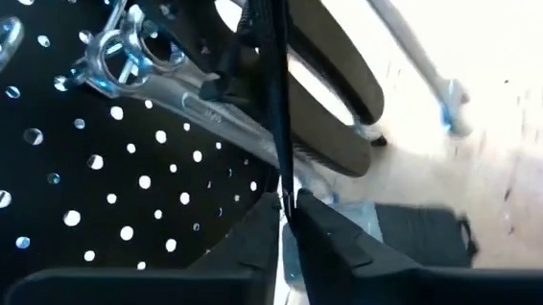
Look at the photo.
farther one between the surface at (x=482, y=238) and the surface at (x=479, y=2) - The surface at (x=479, y=2).
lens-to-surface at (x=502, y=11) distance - 181mm.
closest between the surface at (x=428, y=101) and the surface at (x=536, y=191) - The surface at (x=536, y=191).
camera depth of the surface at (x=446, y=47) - 195mm.
